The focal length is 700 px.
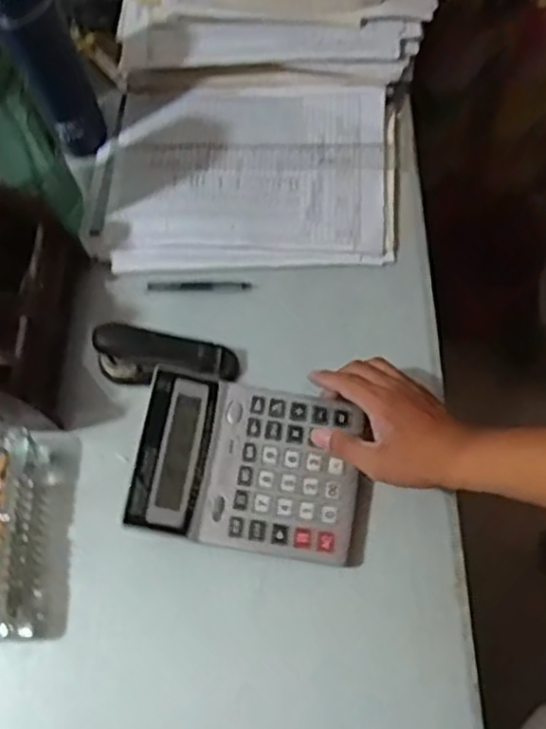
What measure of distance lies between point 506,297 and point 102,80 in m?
0.878

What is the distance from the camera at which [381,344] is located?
700 mm

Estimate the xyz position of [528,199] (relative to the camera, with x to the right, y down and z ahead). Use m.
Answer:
(0.469, -0.302, 1.296)

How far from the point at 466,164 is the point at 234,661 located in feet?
3.015

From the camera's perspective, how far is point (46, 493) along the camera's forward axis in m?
0.658

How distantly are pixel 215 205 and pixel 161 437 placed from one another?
0.262 meters

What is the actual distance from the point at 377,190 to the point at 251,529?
1.252ft

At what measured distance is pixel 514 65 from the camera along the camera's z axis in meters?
1.082

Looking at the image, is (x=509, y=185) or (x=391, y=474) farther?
(x=509, y=185)

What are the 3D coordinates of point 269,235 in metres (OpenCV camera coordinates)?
(-0.003, -0.134, 0.735)

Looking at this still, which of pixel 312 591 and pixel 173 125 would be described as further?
pixel 173 125

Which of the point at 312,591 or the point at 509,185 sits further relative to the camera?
the point at 509,185

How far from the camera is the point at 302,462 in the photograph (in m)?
0.626

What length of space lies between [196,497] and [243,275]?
239 mm

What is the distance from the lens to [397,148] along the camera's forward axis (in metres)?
0.771

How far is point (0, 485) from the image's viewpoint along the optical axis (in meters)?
0.633

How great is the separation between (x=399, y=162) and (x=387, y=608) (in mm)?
462

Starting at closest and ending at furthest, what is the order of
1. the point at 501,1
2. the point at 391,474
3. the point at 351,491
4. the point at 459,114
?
the point at 391,474
the point at 351,491
the point at 501,1
the point at 459,114

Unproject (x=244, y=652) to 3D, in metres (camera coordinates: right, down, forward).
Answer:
(-0.026, 0.257, 0.620)

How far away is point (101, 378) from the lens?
0.691m

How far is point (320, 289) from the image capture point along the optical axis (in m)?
0.720

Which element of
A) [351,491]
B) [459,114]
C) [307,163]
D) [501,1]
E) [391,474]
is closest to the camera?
[391,474]

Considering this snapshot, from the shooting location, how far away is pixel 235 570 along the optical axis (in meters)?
0.638
